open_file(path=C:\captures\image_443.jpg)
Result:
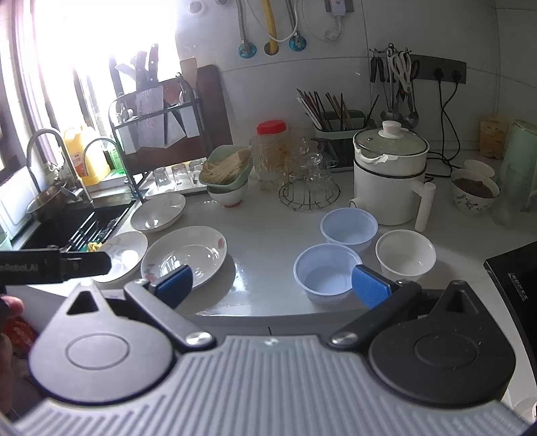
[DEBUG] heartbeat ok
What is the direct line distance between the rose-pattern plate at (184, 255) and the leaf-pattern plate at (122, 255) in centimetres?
20.6 cm or so.

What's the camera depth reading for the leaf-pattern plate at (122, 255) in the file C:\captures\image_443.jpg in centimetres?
It's roughly 57.4 cm from the lens.

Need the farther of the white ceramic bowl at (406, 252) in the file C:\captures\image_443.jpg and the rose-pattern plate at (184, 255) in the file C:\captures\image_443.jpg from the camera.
The rose-pattern plate is more distant.

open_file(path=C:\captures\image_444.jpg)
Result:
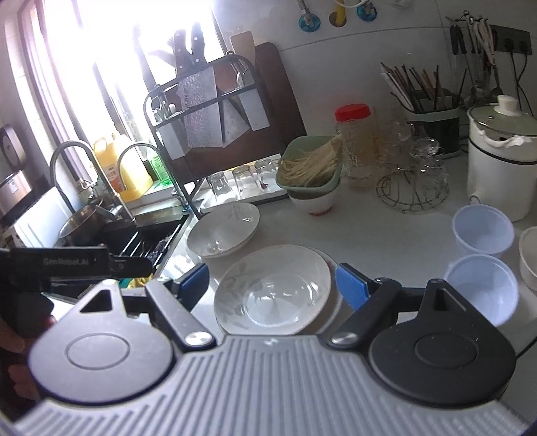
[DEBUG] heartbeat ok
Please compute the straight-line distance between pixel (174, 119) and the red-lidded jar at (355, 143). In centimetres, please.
About 42.1 cm.

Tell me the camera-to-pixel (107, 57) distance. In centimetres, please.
Pixel (107, 57) sits about 70.1 cm away.

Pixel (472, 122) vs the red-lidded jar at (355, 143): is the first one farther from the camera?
no

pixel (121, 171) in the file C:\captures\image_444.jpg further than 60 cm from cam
yes

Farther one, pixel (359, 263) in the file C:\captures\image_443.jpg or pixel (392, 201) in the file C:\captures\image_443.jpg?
pixel (392, 201) in the file C:\captures\image_443.jpg

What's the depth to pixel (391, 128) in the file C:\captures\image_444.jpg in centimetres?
Roughly 49.7 cm from the viewpoint.

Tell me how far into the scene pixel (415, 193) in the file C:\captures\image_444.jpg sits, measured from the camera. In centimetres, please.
48.2 cm from the camera.

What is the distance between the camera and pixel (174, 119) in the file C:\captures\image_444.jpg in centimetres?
52.8 cm from the camera.

